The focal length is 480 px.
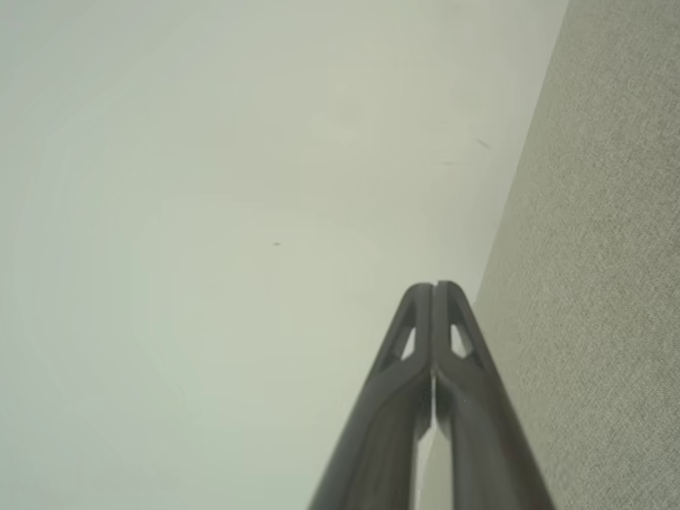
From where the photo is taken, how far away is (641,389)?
0.198 meters

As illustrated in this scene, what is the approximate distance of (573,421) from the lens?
0.833 feet

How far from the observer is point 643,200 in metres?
0.217

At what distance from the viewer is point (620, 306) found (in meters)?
0.224

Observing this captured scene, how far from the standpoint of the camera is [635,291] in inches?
8.42

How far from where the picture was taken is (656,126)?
0.215 meters

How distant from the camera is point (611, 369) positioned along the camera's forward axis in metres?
0.226
